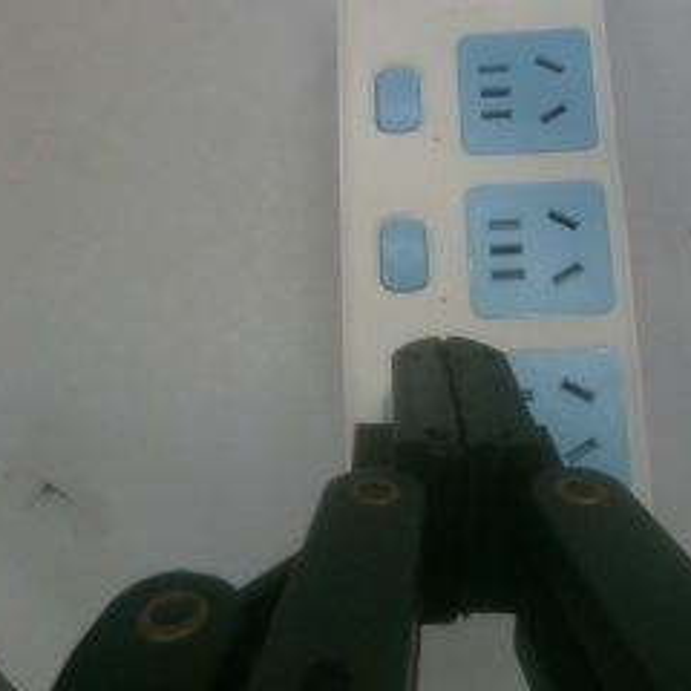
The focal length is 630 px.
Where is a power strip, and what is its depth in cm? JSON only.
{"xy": [485, 220], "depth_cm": 15.3}
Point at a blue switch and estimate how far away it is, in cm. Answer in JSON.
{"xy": [404, 234], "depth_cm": 15.4}
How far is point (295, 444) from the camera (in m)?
0.177
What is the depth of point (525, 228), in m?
0.152
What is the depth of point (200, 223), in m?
0.187
